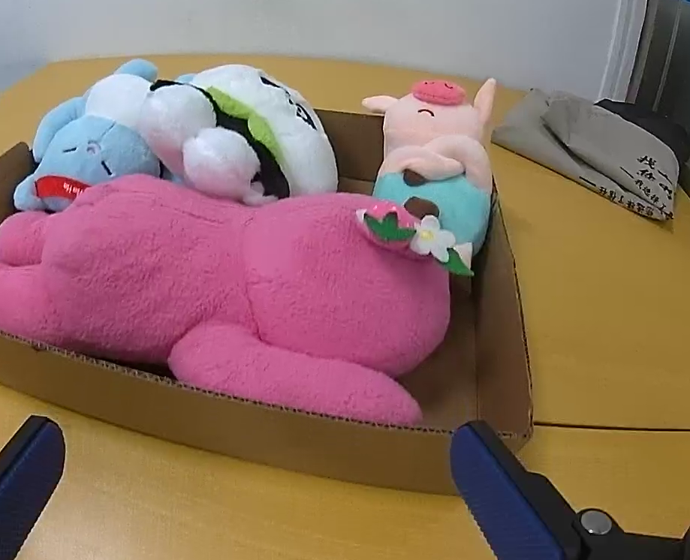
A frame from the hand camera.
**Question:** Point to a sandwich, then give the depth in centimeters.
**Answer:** not in this picture

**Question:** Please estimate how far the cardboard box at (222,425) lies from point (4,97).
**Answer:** about 93.7 cm

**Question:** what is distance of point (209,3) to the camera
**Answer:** about 82.0 cm

